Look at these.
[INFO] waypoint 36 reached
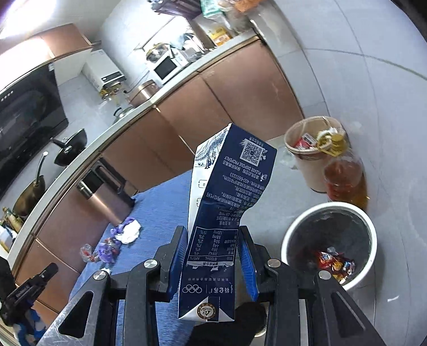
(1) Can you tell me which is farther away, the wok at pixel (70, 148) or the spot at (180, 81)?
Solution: That would be the spot at (180, 81).
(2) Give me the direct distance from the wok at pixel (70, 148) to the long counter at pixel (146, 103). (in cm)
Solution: About 63.4cm.
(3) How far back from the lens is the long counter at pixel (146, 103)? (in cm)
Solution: About 115.3cm from the camera.
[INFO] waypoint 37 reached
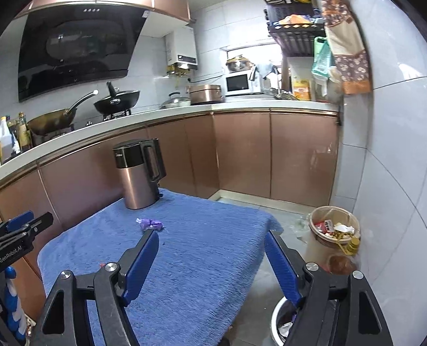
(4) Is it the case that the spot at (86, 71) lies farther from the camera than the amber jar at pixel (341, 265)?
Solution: Yes.
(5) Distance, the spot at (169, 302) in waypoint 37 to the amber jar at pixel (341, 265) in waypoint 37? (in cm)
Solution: It's about 64.9cm.
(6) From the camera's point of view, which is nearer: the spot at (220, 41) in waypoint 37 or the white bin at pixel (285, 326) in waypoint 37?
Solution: The white bin at pixel (285, 326) in waypoint 37, it seems.
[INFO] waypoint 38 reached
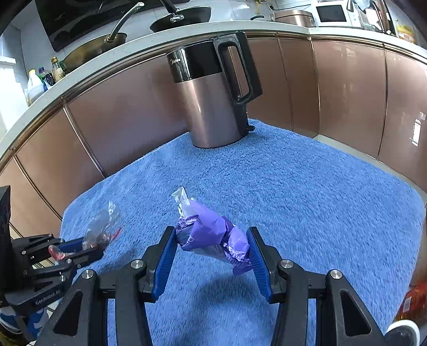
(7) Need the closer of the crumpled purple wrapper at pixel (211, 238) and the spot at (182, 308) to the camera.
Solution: Going with the crumpled purple wrapper at pixel (211, 238).
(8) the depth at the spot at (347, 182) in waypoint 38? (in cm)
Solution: It's about 20.4cm away.
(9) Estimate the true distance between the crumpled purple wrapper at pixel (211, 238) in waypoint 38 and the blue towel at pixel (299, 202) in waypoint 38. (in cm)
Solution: Just about 15.3cm.
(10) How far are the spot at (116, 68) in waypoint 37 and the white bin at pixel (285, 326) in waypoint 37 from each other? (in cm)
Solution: Best guess: 176.6cm.
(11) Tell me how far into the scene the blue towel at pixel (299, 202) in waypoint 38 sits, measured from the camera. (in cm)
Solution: Estimated at 20.7cm.
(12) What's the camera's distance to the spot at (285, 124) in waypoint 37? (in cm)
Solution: The camera is 101.6cm from the spot at (285, 124) in waypoint 37.
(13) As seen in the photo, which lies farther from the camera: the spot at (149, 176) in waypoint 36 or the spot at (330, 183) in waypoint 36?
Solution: It would be the spot at (149, 176) in waypoint 36.
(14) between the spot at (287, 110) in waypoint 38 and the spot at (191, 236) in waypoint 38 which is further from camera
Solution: The spot at (287, 110) in waypoint 38 is the farther one.
